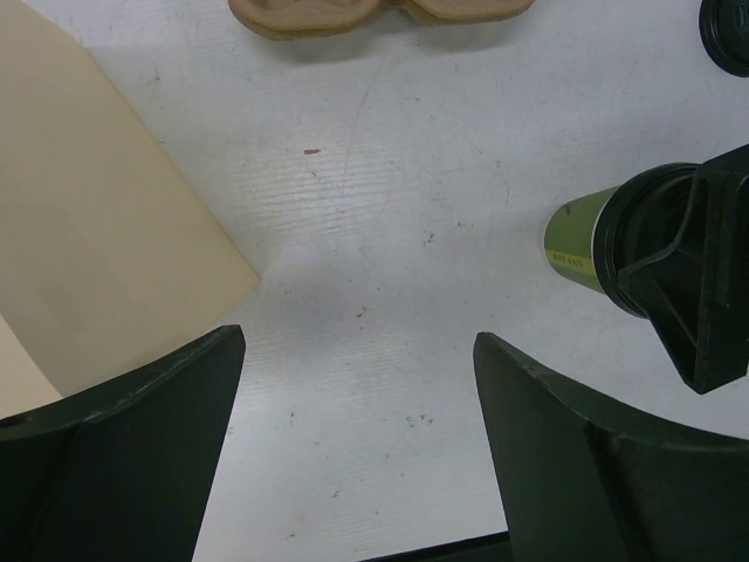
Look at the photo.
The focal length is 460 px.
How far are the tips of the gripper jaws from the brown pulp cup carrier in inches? About 9.2 inches straight-line.
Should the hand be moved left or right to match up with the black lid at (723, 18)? I'm going with right.
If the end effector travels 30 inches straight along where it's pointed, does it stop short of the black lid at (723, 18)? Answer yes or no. No
